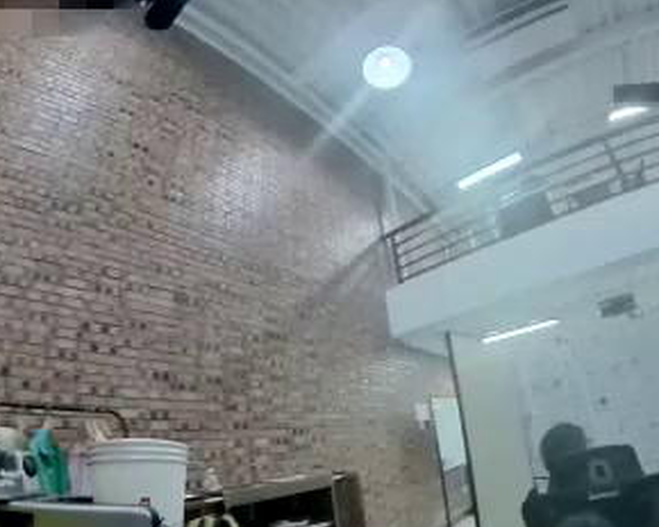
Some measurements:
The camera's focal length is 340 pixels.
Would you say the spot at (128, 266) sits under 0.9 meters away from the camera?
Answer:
No.
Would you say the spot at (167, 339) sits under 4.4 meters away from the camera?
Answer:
Yes.
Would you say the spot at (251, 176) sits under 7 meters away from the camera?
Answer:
Yes.
